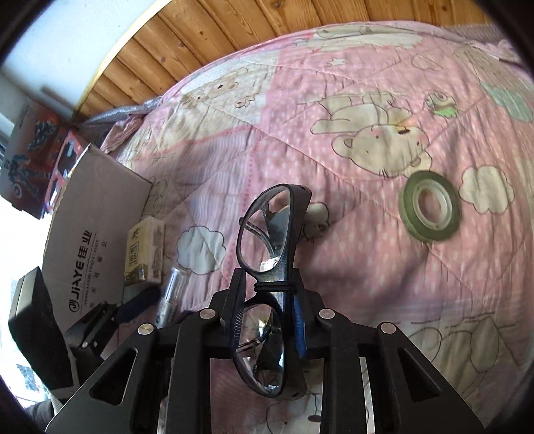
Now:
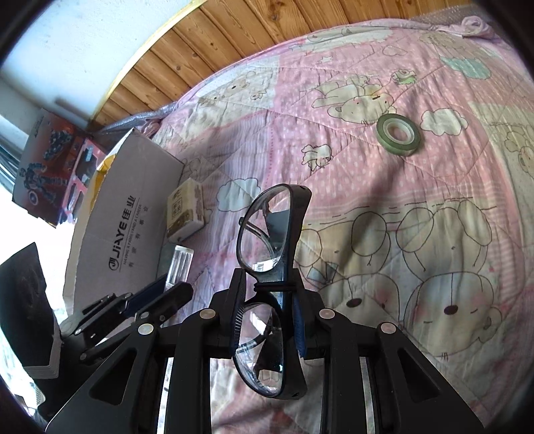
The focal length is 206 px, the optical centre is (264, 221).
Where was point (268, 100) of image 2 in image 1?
[254, 111]
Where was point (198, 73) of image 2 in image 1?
[185, 66]
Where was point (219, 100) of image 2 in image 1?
[202, 101]
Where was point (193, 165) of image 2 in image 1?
[160, 188]
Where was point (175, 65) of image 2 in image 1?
[160, 56]
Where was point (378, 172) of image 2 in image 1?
[390, 273]
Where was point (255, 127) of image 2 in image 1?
[233, 150]
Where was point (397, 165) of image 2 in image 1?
[418, 259]
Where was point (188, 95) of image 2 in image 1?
[173, 90]
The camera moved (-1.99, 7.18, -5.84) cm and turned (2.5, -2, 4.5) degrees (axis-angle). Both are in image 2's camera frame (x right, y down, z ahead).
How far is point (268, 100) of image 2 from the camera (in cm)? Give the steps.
Same point in image 1: (254, 111)
Lens distortion: too large to triangulate
Depth by eye ≈ 29.2 cm
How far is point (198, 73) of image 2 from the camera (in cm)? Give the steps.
Same point in image 1: (185, 66)
Lens distortion: too large to triangulate
Depth by eye ≈ 43.8 cm
